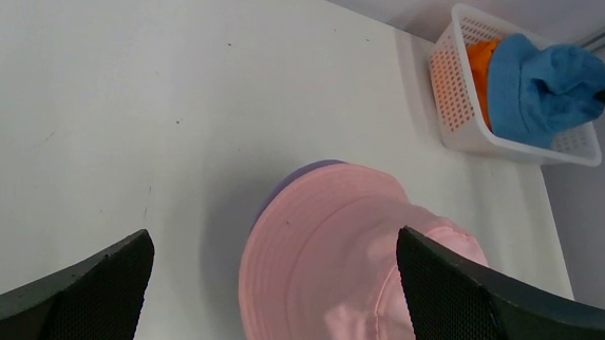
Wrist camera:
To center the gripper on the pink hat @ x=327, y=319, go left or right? Right
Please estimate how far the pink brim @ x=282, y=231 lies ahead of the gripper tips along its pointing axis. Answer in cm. 11.3 cm
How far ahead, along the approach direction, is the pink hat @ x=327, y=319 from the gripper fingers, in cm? 3.3 cm
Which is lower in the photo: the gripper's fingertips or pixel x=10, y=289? Pixel x=10, y=289
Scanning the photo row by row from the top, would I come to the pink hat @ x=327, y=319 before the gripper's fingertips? No
